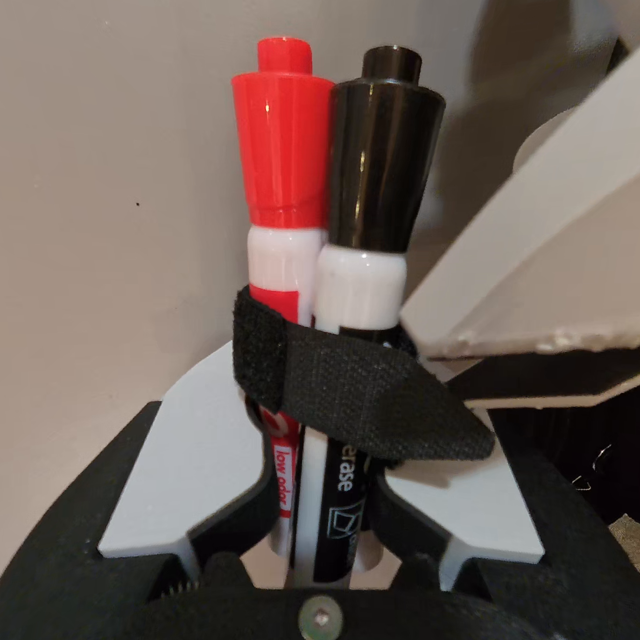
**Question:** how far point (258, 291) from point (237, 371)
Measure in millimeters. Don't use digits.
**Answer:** Nineteen millimetres.

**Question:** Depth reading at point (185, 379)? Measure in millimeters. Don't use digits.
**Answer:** One hundred two millimetres.

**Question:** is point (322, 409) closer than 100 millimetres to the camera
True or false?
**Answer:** True.

